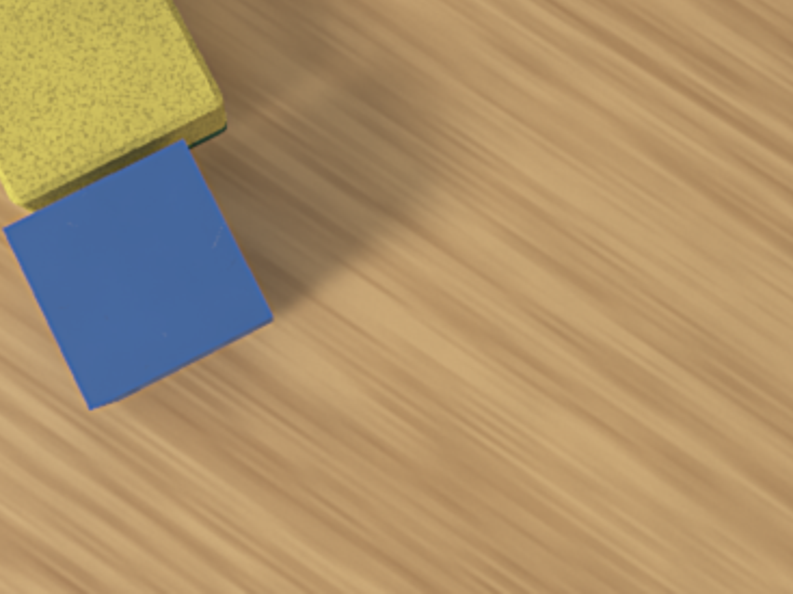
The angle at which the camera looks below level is 83 degrees.
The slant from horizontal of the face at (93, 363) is 0 degrees.
